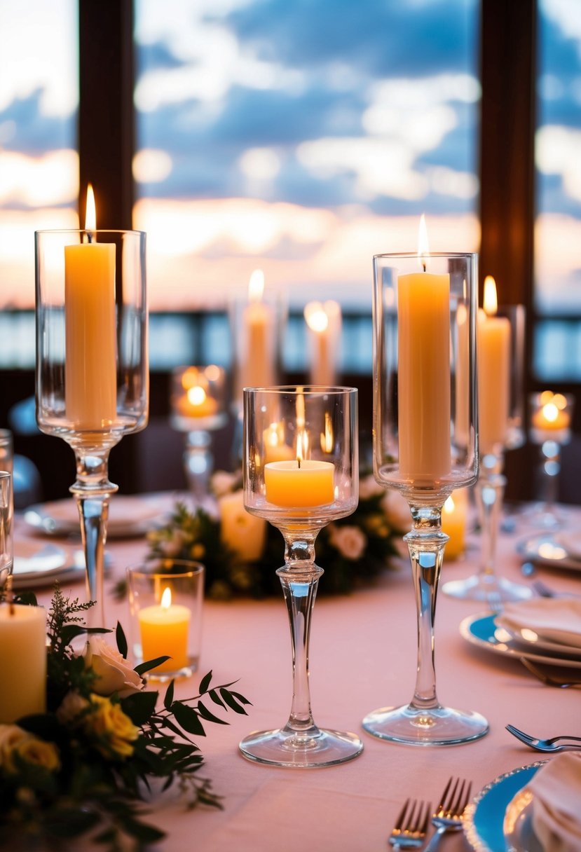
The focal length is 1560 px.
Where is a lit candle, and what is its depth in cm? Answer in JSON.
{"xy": [423, 370], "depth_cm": 132.1}
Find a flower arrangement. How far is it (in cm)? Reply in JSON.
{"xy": [262, 543], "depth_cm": 172.8}
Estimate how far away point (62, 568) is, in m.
1.717
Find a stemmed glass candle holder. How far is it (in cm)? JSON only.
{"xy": [424, 449], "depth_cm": 131.9}
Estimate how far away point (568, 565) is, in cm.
180.3
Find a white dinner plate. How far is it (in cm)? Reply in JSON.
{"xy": [118, 520], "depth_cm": 202.4}
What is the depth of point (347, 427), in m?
1.276
